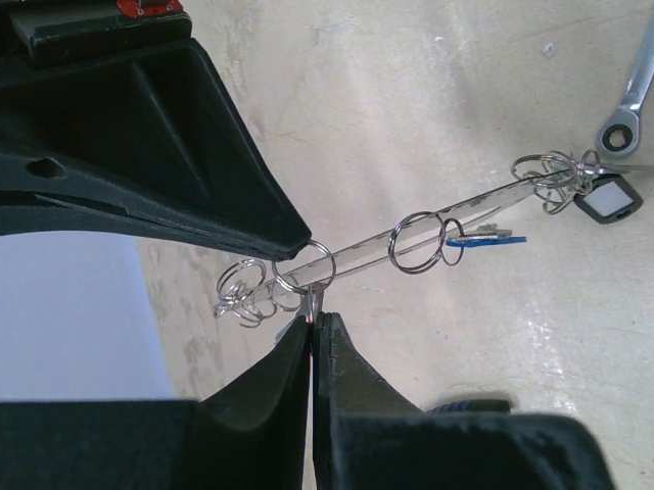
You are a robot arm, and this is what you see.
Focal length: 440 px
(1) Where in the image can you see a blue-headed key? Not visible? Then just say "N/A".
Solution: 487,242
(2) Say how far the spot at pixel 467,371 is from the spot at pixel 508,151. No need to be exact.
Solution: approximately 149mm
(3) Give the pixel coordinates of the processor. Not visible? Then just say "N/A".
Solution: N/A
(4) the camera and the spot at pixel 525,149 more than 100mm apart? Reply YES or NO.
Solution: YES
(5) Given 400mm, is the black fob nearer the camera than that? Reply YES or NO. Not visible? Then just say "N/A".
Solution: YES
